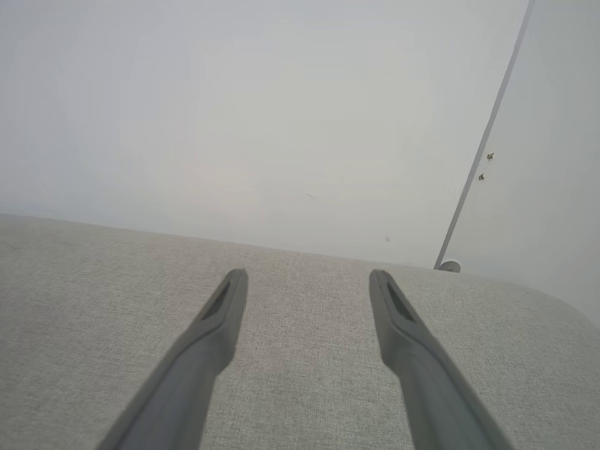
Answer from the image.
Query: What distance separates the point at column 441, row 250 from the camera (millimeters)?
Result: 556 mm
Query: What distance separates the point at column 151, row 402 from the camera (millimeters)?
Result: 61 mm
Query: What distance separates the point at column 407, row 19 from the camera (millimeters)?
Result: 394 mm
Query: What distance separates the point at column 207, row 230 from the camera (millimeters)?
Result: 568 mm
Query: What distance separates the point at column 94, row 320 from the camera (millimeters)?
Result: 242 mm
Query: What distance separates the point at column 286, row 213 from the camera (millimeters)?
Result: 542 mm
